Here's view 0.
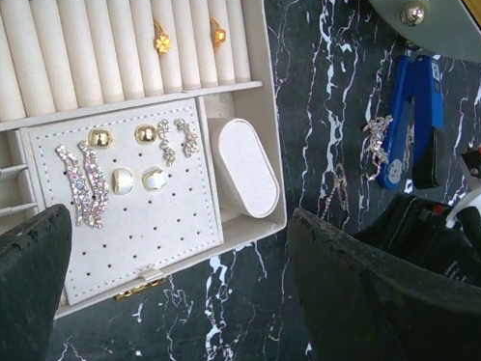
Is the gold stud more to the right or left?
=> Left.
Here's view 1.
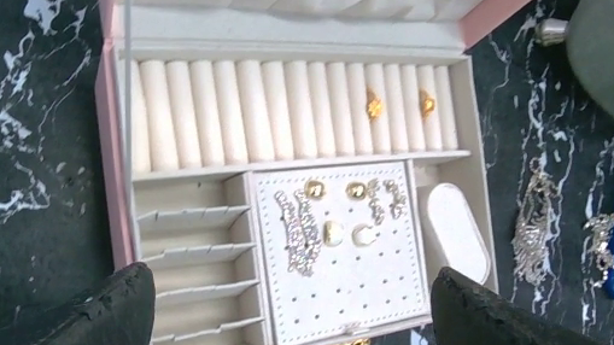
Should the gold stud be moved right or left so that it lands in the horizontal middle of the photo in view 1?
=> Left.
